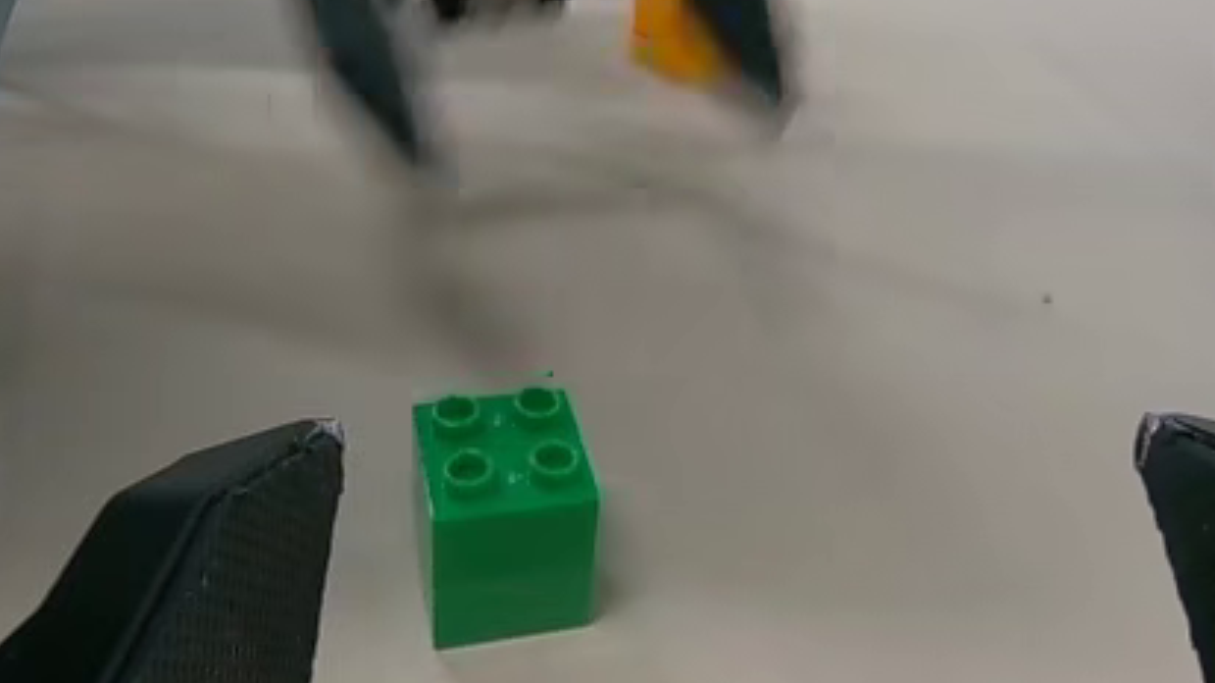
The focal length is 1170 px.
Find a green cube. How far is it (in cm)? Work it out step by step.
Pixel: (507, 475)
Edges: (496, 396), (522, 633)
Size in pixels = √((522 - 496)² + (633 - 396)²) = 238 px
Physical size ≈ 4.5 cm
Distance = focal length · physical size / size in pixels = 1170 · 4.5 / 238 = 22.1 cm
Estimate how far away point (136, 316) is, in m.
0.282
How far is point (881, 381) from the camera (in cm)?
29.3
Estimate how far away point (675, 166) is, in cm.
36.2
